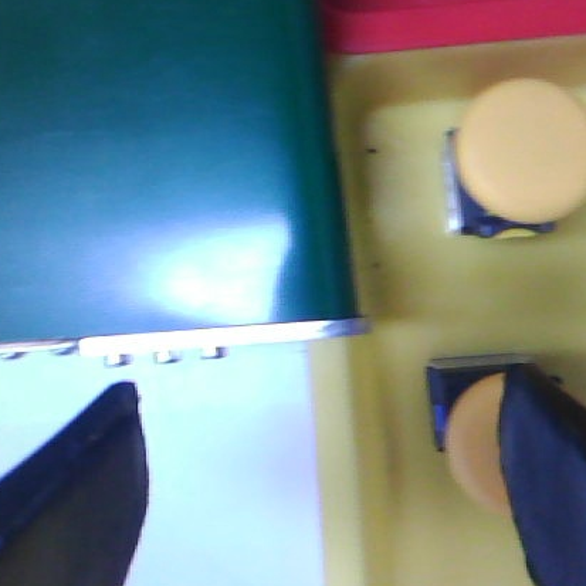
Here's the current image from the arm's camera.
To tow the yellow button at pixel 525,144 closer to the centre of the photo, which side of it should the rope be tied to, right or left?
left

To centre the yellow button at pixel 525,144, which direction would be productive to pan, right or left?
right

